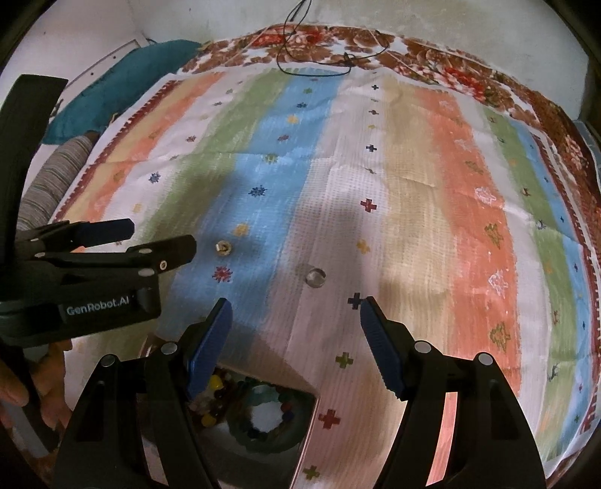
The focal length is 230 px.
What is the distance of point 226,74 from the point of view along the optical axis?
505mm

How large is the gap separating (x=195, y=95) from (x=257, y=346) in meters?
0.59

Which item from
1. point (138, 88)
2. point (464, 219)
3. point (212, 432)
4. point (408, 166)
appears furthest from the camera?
point (138, 88)

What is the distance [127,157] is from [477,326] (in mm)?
657

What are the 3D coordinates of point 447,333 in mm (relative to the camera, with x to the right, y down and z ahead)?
(148, 88, 186)

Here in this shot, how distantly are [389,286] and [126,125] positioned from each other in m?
0.75

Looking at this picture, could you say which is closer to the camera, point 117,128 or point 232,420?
point 232,420

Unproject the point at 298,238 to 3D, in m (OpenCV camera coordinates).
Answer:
(-0.001, -0.008, 0.249)

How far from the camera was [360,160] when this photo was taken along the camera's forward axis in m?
0.30

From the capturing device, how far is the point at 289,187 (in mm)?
284

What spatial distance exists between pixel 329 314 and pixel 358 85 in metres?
0.48

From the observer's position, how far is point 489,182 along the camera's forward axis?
27.3 centimetres

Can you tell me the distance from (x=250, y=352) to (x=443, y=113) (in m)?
0.55

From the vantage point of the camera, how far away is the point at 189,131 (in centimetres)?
37.6

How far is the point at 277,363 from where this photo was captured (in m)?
0.19

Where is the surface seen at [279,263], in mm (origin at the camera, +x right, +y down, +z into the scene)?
(-21, 18, 238)

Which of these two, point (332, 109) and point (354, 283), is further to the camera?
point (332, 109)

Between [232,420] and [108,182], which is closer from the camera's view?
[232,420]

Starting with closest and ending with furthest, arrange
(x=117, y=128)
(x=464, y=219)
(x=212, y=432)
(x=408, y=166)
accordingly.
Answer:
(x=212, y=432)
(x=464, y=219)
(x=408, y=166)
(x=117, y=128)

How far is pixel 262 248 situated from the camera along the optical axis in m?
0.25

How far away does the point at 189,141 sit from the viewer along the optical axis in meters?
0.36

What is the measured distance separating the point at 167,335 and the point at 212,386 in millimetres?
82

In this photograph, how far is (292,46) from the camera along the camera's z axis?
55.6 centimetres
